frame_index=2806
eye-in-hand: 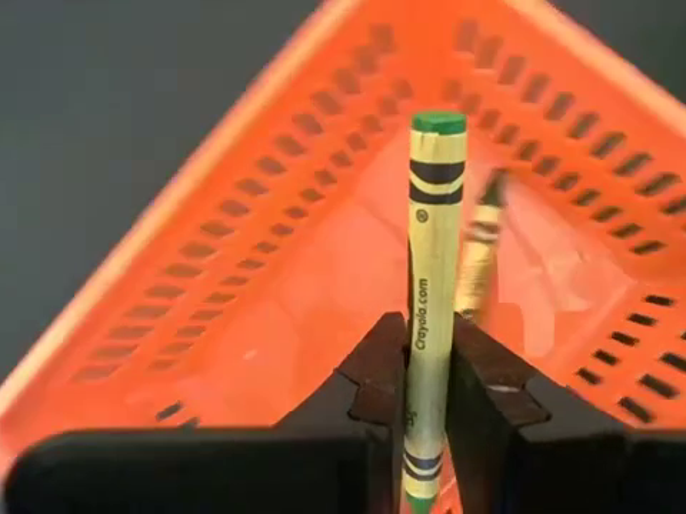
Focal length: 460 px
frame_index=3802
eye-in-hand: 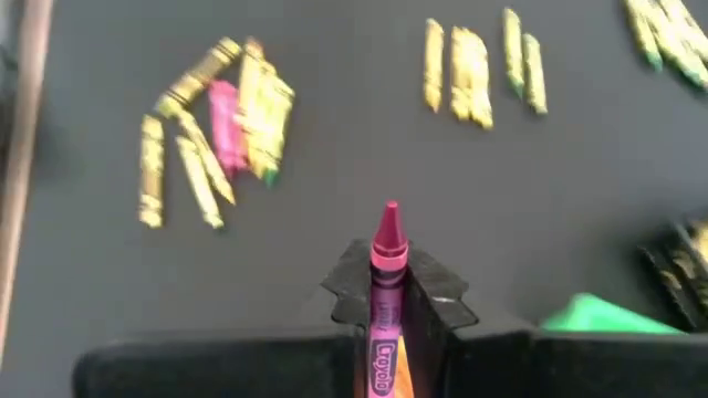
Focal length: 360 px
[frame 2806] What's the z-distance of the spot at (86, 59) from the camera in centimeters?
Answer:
Somewhere near 18.1 centimetres.
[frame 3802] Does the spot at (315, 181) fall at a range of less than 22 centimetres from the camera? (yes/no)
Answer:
No.
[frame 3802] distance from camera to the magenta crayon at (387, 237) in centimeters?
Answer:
It's roughly 9.1 centimetres from the lens.
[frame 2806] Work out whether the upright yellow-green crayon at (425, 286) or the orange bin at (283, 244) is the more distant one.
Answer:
The orange bin is further away.
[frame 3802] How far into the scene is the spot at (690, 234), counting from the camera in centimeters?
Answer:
24.8 centimetres or so.
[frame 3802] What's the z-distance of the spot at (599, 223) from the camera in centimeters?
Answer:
It's 28.7 centimetres away.
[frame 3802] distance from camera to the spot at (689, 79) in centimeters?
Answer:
Approximately 33.4 centimetres.
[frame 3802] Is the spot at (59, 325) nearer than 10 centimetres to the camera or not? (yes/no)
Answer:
No.
